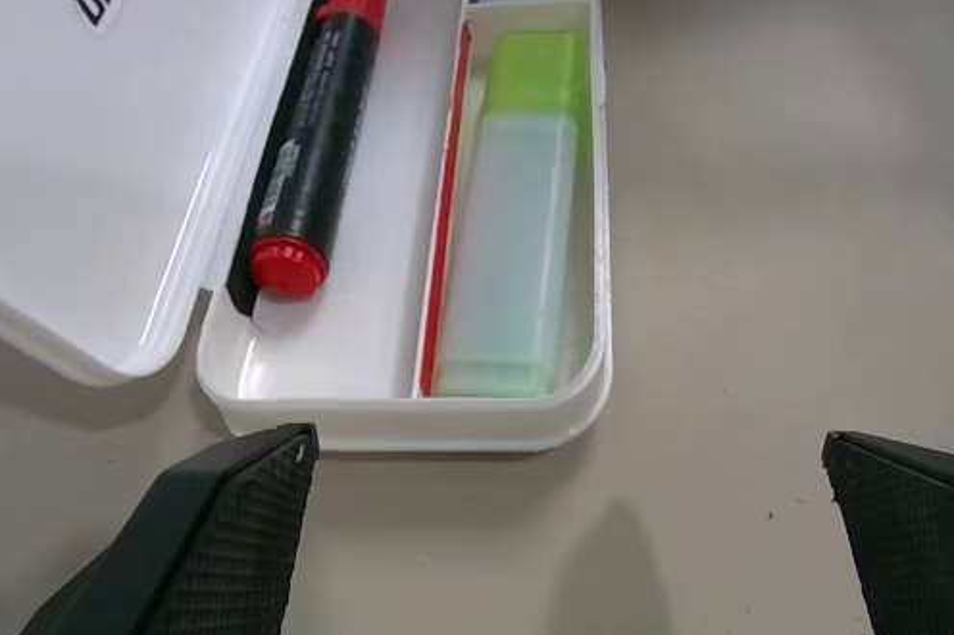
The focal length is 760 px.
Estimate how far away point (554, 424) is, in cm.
15.3
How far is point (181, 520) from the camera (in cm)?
6.9
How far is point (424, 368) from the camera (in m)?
0.168
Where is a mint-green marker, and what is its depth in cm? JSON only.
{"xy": [520, 218], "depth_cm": 18.0}
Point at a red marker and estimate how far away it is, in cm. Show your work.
Location: (301, 129)
Endpoints: (288, 125), (356, 140)
Size in the image = √((356 - 288)² + (140 - 125)²) = 70 px
Actual size ≈ 1.8 cm
Depth = focal length · actual size / size in the image = 760 · 1.8 / 70 = 19.5 cm
